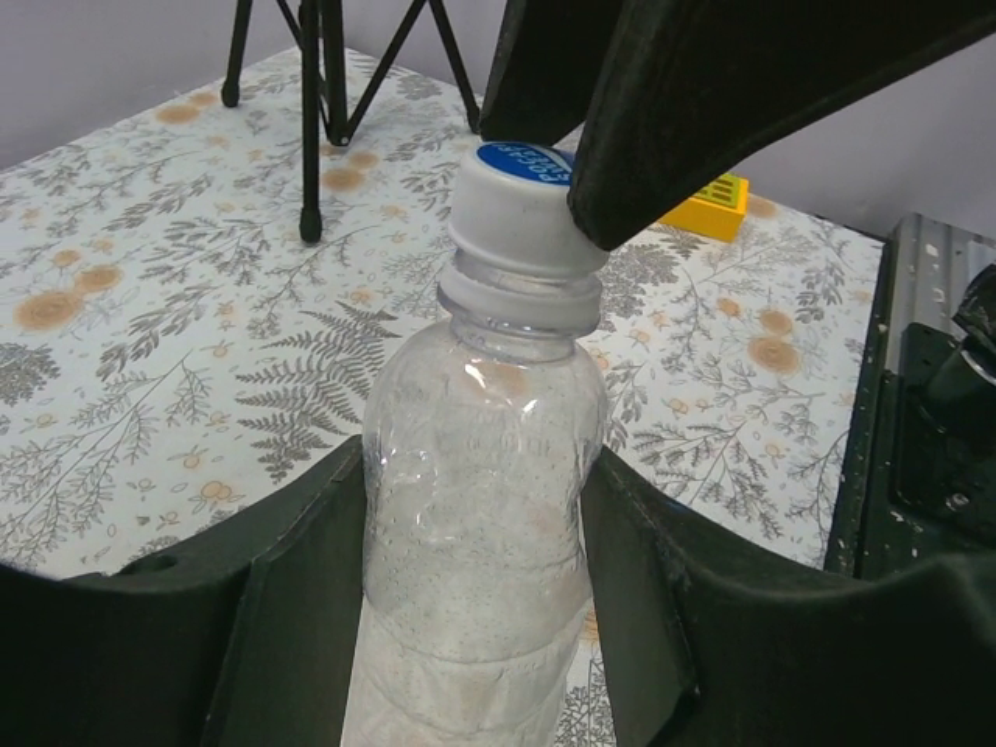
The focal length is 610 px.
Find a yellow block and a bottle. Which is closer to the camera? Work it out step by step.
Yellow block: pixel (713, 210), depth: about 55.6 cm
Bottle: pixel (486, 419), depth: about 11.4 cm
Compare the depths: 11.4 < 55.6
Answer: bottle
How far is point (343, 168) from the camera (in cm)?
57.8
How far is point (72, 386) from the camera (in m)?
0.381
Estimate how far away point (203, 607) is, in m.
0.060
